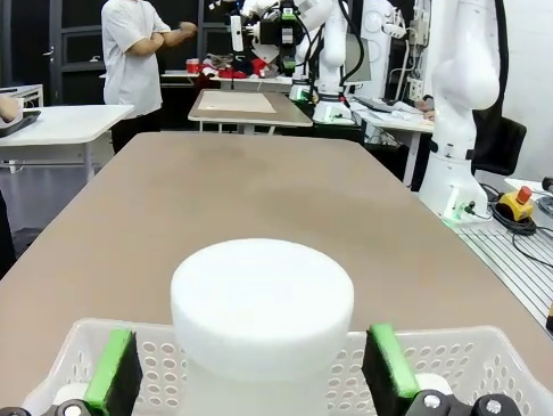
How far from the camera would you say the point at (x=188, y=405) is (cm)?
About 11.9 centimetres.
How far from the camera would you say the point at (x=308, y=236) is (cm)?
About 53.9 centimetres.
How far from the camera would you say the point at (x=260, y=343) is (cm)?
About 9.7 centimetres.
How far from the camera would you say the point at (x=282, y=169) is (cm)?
About 81.3 centimetres.
